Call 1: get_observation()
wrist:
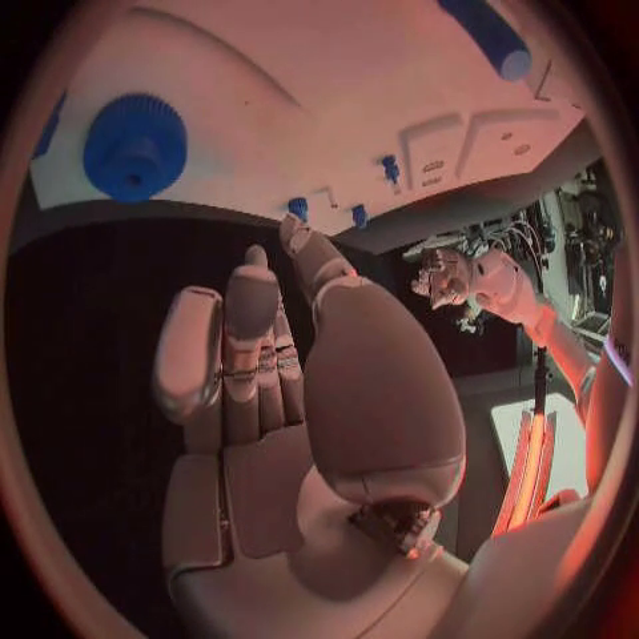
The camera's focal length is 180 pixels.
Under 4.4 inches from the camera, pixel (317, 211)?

No.

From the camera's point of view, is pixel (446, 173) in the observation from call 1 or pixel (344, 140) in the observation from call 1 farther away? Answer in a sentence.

The more distant is pixel (446, 173) in the observation from call 1.

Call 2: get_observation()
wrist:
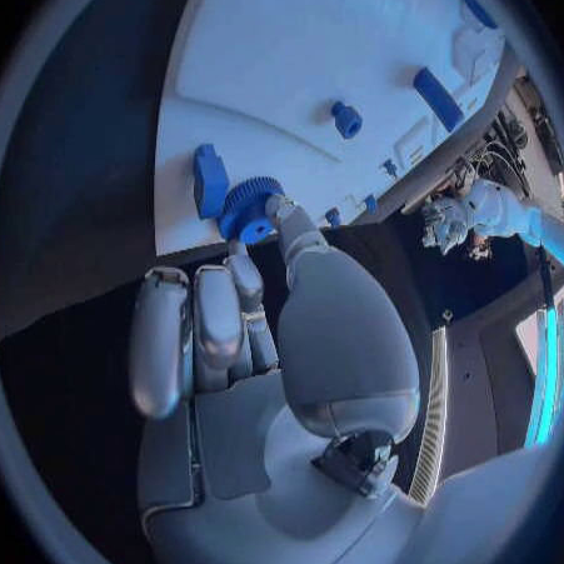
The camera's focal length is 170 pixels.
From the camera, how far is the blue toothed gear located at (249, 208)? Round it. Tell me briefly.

Roughly 5 inches.

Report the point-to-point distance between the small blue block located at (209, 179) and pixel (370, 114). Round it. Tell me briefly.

Looks like 4 inches.

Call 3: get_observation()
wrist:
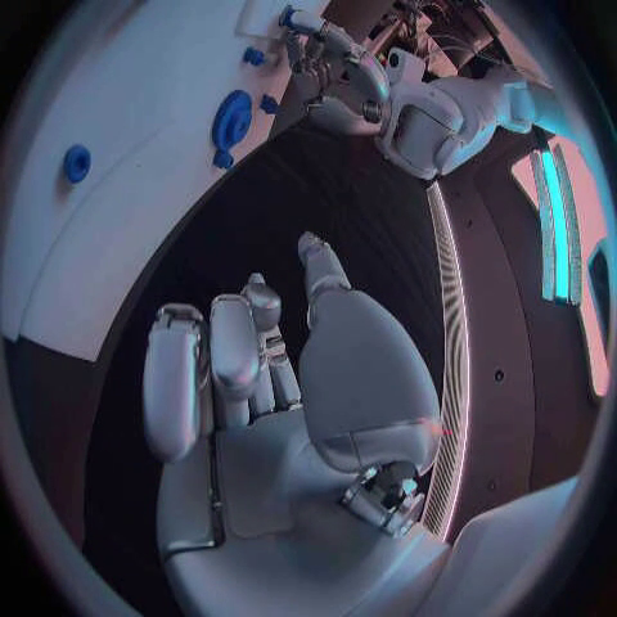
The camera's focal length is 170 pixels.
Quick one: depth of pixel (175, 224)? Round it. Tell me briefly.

7 inches.

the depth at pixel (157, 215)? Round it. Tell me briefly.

Close to 5 inches.

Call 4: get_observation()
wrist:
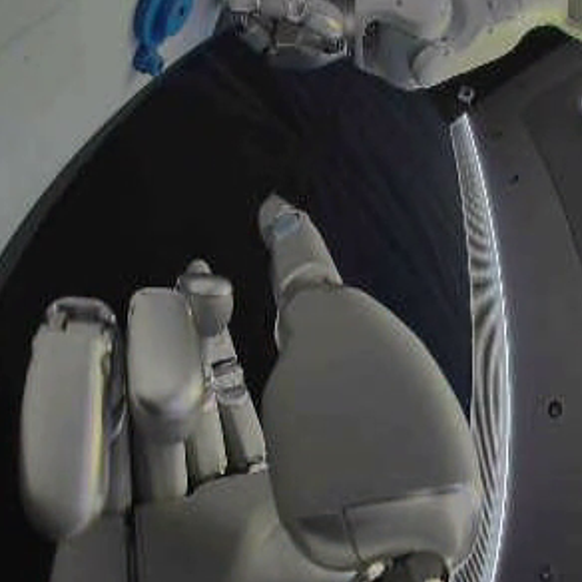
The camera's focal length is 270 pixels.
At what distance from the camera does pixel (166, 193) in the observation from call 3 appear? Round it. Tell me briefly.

About 5 inches from the camera.

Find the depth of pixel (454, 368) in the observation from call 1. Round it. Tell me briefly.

Around 92 inches.

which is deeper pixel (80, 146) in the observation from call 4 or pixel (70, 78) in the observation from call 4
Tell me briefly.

My answer is pixel (80, 146) in the observation from call 4.

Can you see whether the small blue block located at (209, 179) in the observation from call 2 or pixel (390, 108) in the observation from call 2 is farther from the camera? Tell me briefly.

It would be pixel (390, 108) in the observation from call 2.

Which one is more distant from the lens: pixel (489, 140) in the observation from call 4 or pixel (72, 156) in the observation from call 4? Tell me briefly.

That's pixel (489, 140) in the observation from call 4.

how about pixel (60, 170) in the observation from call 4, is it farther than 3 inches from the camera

Yes.

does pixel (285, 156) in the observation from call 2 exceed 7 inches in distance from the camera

No.

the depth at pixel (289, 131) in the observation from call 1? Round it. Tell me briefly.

Roughly 4 inches.

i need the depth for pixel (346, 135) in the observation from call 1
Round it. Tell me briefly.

Roughly 4 inches.

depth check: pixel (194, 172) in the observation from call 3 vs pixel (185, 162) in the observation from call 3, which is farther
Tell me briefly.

I think pixel (194, 172) in the observation from call 3.

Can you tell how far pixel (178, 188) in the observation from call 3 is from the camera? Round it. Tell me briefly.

Approximately 5 inches.

